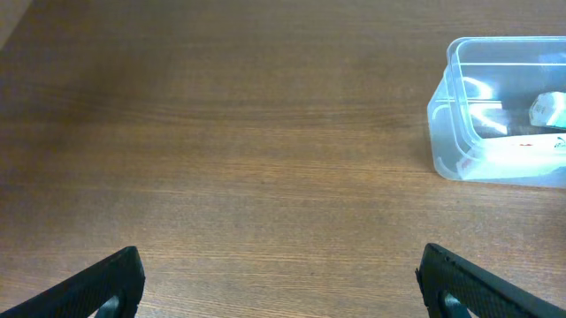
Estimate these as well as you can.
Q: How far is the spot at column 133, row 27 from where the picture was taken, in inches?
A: 19.3
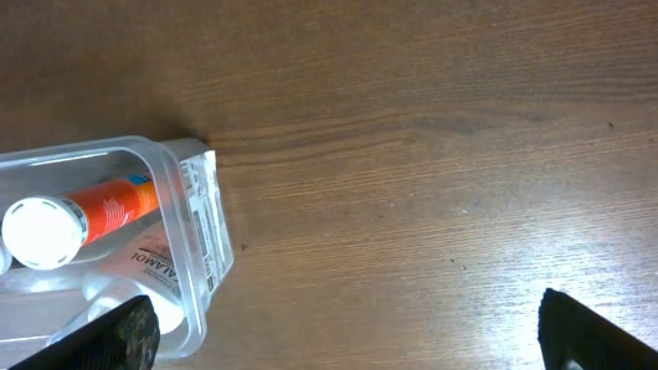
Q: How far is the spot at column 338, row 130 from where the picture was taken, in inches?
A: 11.9
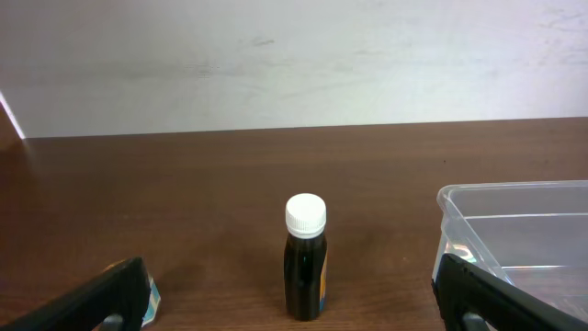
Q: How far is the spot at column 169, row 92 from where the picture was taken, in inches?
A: 22.9
